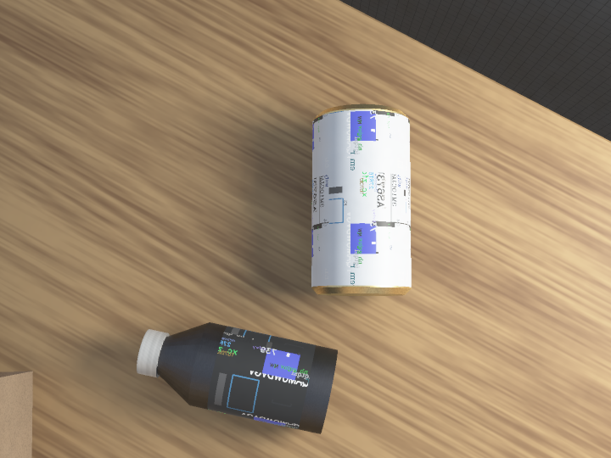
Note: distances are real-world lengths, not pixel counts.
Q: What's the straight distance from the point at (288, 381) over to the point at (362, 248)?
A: 9.6cm
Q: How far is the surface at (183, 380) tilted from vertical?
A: 51°
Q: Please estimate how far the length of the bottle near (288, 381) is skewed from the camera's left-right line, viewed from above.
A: 12°
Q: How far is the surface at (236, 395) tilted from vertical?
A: 63°
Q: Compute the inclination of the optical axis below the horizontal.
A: 83°
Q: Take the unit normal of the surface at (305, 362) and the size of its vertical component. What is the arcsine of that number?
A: 53°
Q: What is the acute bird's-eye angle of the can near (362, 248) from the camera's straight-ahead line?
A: 4°
